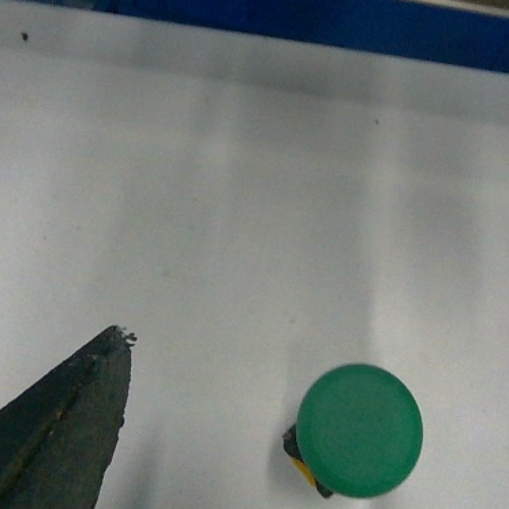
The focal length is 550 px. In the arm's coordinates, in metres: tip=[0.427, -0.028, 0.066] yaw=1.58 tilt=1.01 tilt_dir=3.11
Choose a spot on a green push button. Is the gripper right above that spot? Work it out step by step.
Green push button: pixel (359, 429)
Spot straight below the gripper: (320, 402)
Offset right in the picture ≈ 0.011 m
Offset up in the picture ≈ -0.007 m
Picture right, in the arm's axes = (cos(yaw), sin(yaw)) = (cos(1.58), sin(1.58)) = (-0.009, 1.000)
Picture up, in the arm's axes = (-sin(yaw), cos(yaw)) = (-1.000, -0.009)
Move = offset right * picture right + offset up * picture up = 0.011 * (-0.009, 1.000) + (-0.007) * (-1.000, -0.009) = (0.007, 0.011) m
Goal = tip + move = (0.427, -0.028) + (0.007, 0.011) = (0.434, -0.017) m
Distance to move = sqrt(0.007^2 + 0.011^2) = 0.013 m
Lined up (within 0.02 m)? 0.013 < 0.02, so yes
